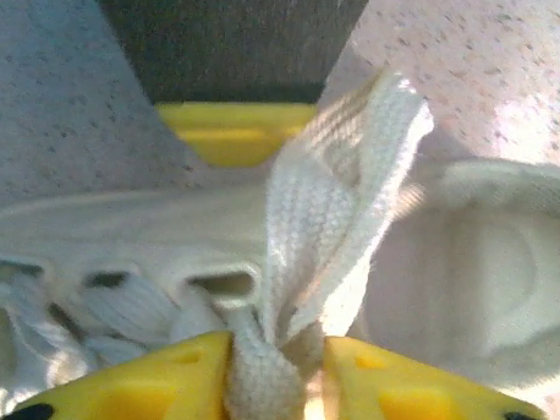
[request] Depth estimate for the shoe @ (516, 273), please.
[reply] 17.6 cm
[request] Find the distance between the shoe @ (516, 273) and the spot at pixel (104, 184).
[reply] 16.4 cm
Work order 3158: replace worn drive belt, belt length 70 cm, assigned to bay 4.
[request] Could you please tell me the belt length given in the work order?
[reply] 70 cm
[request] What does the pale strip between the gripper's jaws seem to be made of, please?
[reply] Woven fabric
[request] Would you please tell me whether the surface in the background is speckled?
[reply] Yes, it is.
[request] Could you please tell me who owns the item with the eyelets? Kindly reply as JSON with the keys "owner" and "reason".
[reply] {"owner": null, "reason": "The photo can't show who owns it."}
